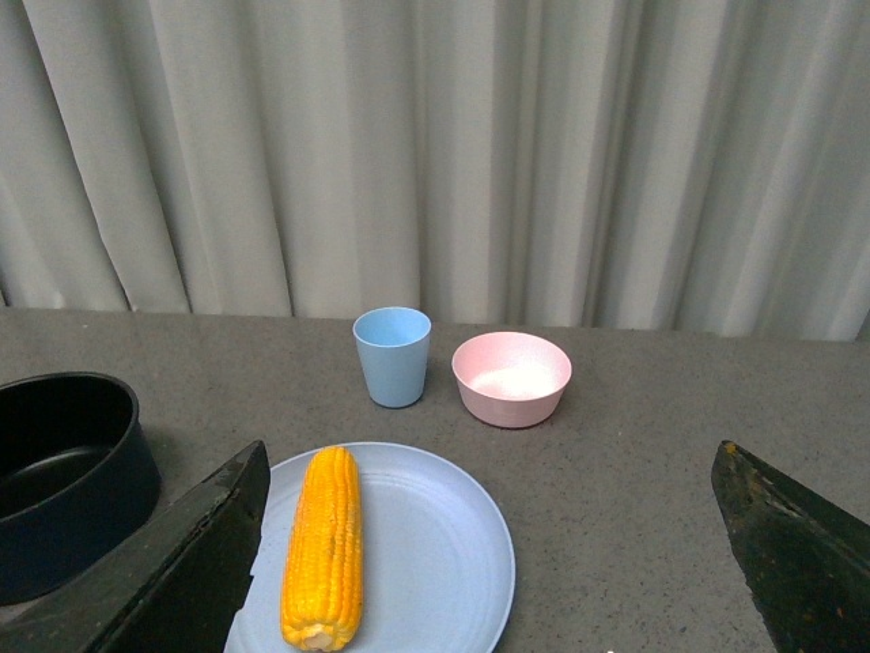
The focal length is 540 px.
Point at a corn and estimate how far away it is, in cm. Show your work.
Pixel: (321, 592)
Edges: (288, 548), (362, 548)
Apparent span = 362 - 288 = 74 px
True span ≈ 4.9 cm
Depth = focal length · true span / apparent span = 540 · 4.9 / 74 = 35.8 cm
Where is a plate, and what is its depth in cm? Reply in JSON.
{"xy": [439, 572], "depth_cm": 39.0}
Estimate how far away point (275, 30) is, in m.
0.570
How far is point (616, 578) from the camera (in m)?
0.390
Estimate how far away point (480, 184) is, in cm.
63.2
